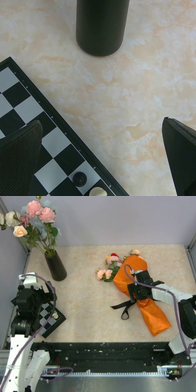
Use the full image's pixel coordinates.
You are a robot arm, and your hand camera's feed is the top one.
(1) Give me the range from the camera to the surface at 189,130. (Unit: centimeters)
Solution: roughly 11.8 cm
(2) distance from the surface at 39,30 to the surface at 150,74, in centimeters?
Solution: roughly 25.6 cm
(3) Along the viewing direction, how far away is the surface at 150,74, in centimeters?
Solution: roughly 42.7 cm
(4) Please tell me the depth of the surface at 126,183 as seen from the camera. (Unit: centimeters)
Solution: roughly 34.9 cm
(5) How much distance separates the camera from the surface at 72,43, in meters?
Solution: roughly 0.442 m
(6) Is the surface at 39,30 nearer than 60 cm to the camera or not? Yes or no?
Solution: yes
